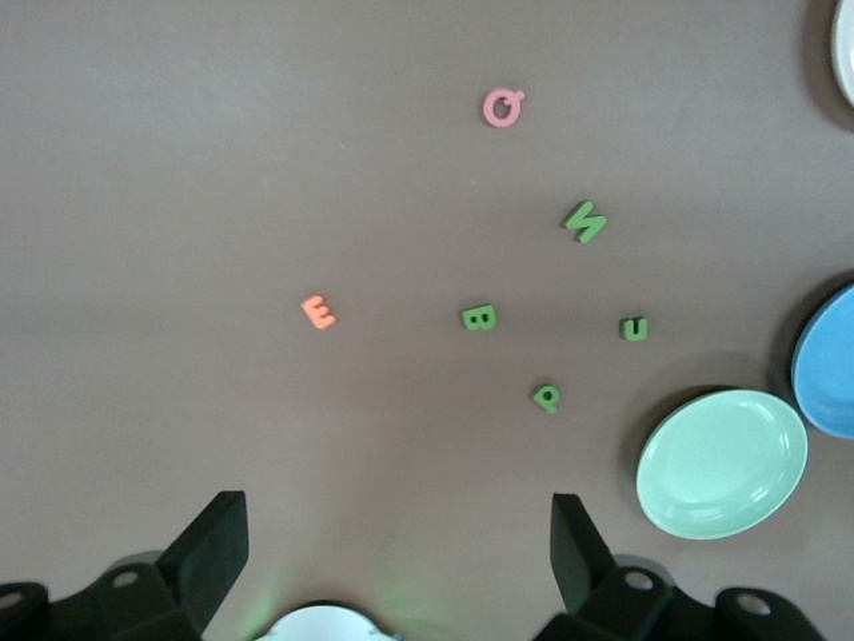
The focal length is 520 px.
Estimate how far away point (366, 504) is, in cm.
60.8
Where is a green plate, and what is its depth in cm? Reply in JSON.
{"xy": [725, 460], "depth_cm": 61.1}
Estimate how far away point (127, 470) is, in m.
0.58
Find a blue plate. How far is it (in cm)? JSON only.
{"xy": [822, 366], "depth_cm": 57.7}
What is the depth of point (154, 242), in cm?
49.6
